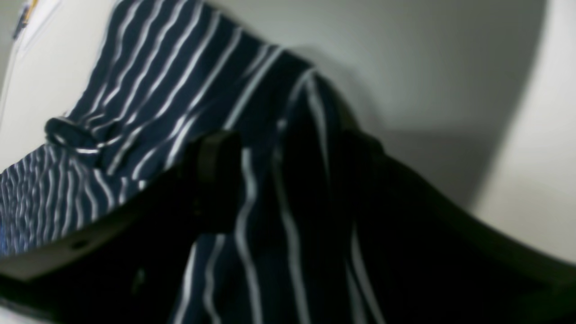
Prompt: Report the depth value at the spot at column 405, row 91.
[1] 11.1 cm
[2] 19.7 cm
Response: [1]

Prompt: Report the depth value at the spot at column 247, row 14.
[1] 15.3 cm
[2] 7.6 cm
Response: [1]

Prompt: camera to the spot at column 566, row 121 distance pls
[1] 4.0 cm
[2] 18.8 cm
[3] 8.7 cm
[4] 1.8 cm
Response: [3]

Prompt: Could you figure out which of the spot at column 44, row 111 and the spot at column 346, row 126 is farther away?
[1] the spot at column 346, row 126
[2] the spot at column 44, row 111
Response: [2]

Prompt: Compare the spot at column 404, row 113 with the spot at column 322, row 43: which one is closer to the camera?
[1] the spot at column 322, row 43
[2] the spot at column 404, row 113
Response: [2]

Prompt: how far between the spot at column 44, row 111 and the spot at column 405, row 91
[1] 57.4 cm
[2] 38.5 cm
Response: [2]

